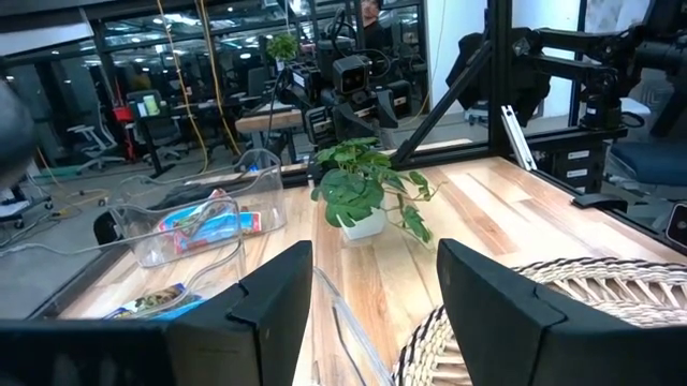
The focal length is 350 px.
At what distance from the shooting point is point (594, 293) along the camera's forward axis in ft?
1.051

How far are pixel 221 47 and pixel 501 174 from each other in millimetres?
3722

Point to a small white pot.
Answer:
(363, 224)

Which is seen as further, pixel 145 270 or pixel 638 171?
pixel 638 171

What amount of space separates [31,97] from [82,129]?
634mm

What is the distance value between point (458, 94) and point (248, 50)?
346.9 centimetres

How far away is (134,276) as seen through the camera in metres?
0.496

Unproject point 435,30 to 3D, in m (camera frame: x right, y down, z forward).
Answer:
(0.877, -1.634, 3.411)

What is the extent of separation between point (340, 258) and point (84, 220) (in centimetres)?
354.2

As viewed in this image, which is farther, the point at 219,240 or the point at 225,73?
the point at 225,73

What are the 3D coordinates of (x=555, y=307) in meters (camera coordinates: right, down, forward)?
(0.039, 0.021, 0.063)

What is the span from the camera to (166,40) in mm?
3692

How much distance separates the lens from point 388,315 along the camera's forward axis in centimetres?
35.2

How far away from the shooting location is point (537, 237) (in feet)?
1.469

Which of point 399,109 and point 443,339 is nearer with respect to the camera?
point 443,339

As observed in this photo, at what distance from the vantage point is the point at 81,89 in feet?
12.877

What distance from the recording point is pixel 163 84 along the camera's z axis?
3.812 metres

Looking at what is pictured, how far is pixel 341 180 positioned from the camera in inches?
17.78
